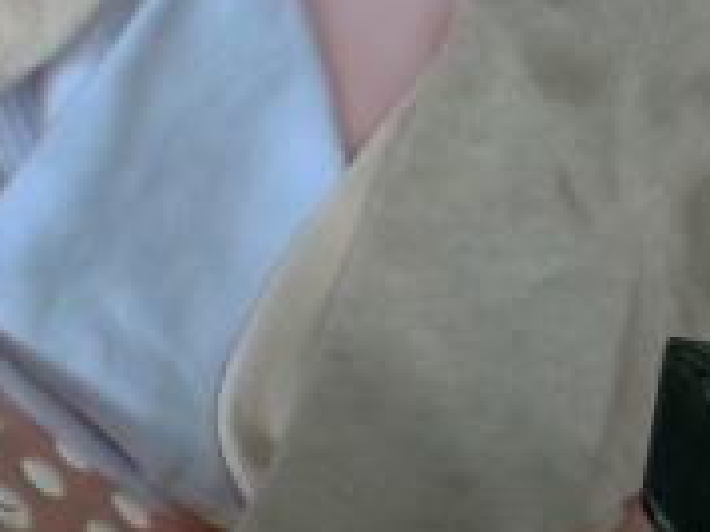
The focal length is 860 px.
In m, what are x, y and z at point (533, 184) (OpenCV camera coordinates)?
(0.031, -0.014, 0.158)

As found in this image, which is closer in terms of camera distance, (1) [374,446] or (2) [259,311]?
(1) [374,446]

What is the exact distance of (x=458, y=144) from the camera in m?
0.16

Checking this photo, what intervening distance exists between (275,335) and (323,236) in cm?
2.1

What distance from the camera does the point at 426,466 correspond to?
5.29 inches

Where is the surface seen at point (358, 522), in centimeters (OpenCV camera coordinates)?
(0.0, 3.8, 12.8)

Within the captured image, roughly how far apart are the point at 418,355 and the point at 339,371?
1.4 cm

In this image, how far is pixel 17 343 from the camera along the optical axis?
5.29 inches

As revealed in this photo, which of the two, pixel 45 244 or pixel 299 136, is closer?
pixel 45 244

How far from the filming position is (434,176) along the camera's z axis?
162 mm

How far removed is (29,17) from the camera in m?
0.14

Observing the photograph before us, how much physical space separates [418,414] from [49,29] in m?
0.09

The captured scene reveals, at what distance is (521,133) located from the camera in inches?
6.35

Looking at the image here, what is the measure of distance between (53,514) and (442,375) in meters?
0.07

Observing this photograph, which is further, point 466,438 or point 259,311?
point 259,311

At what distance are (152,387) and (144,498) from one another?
0.073 feet

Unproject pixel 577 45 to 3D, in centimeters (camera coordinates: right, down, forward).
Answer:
(3.8, -3.8, 16.0)

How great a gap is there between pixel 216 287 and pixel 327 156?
0.107ft

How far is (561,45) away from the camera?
0.16 meters

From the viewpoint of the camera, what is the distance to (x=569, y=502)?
5.14 inches

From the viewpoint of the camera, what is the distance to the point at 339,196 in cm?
16.5
